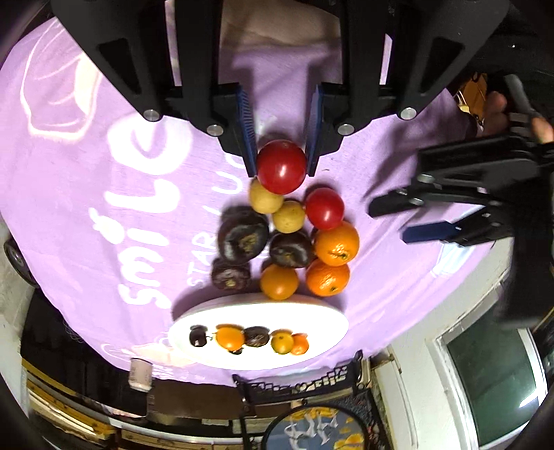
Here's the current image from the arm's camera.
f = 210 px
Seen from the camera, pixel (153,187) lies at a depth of 14.0 centimeters.
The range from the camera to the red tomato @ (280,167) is 10.5 centimeters.
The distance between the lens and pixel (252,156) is 9.8 centimeters.
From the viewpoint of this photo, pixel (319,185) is 16.1 centimeters away.
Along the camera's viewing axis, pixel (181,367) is 41.4 centimeters out.
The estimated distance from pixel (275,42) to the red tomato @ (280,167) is 7.6 centimeters.
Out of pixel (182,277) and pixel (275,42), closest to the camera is pixel (275,42).
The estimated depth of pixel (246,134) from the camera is 8.2 centimeters.
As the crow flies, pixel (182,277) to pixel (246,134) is 18.0 centimeters.
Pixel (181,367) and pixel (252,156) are 56.5 centimeters apart.
